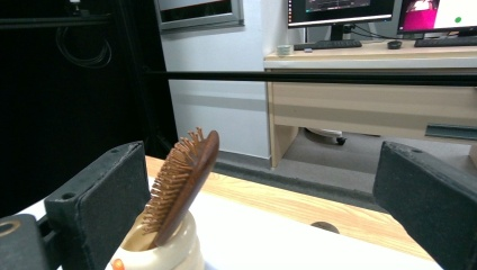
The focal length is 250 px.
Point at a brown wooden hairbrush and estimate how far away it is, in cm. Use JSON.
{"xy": [189, 162], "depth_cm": 21.8}
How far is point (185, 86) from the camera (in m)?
1.71
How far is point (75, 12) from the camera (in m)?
1.23
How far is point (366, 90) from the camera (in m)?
1.21
